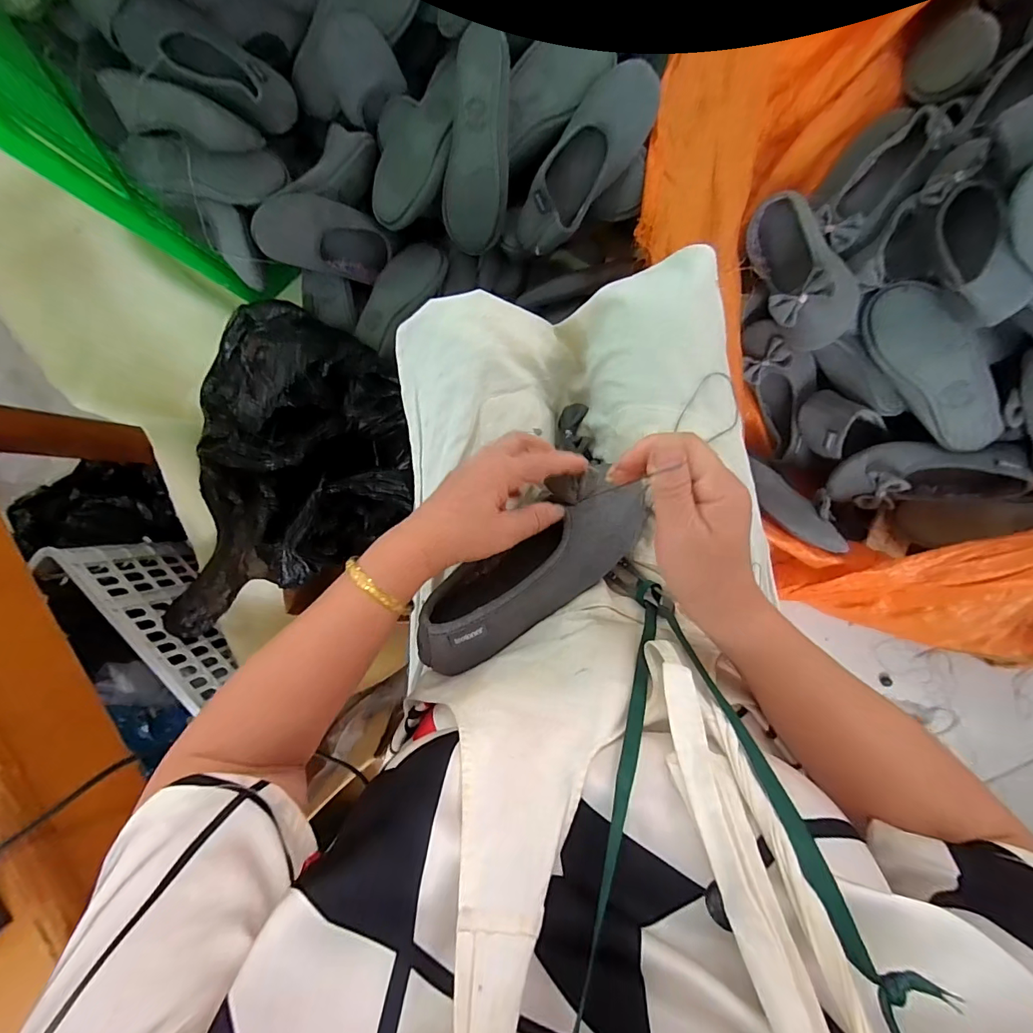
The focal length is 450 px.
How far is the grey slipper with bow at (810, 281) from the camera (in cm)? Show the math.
Opposite edges: (759, 207), (840, 338)
Real size across the view ≈ 22.1 cm
Apparent size = √((840 − 759)² + (338 − 207)²) = 154 px
Depth = focal length × real size ÷ apparent size = 450 × 22.1 ÷ 154 = 64.6 cm
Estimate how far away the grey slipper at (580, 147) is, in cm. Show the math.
Opposite edges: (651, 64), (530, 254)
Real size across the view ≈ 31.0 cm
Apparent size = √((651 − 530)² + (254 − 64)²) = 225 px
Depth = focal length × real size ÷ apparent size = 450 × 31.0 ÷ 225 = 62.0 cm
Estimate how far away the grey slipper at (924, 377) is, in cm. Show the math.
Opposite edges: (883, 288), (993, 442)
Real size across the view ≈ 25.7 cm
Apparent size = √((993 − 883)² + (442 − 288)²) = 189 px
Depth = focal length × real size ÷ apparent size = 450 × 25.7 ÷ 189 = 61.2 cm
